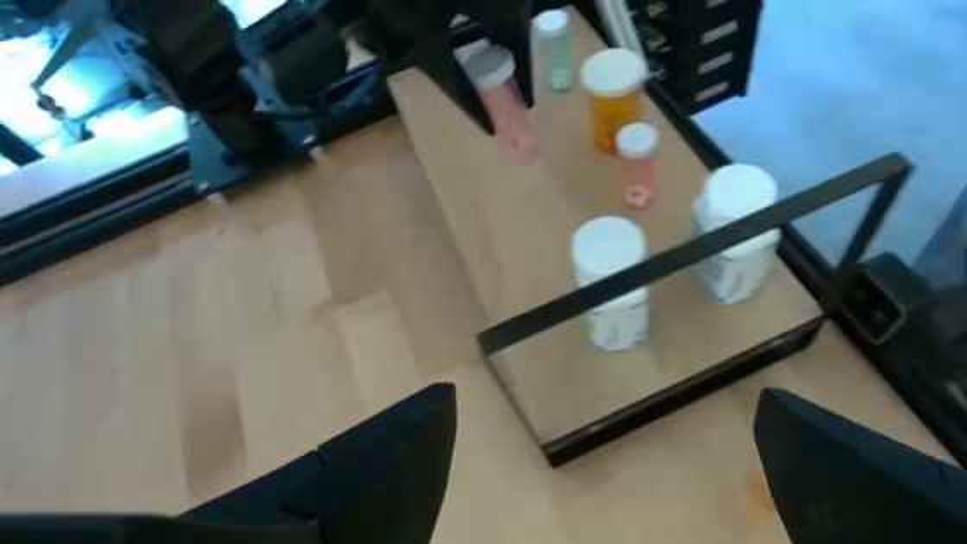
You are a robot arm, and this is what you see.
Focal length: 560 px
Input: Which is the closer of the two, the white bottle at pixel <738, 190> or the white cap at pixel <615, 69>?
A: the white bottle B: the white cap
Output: A
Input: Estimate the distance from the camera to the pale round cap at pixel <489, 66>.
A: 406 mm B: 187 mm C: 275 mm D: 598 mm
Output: C
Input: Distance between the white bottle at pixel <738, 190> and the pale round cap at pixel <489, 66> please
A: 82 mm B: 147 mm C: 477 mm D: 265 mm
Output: B
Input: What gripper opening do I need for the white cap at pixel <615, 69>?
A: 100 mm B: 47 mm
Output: B
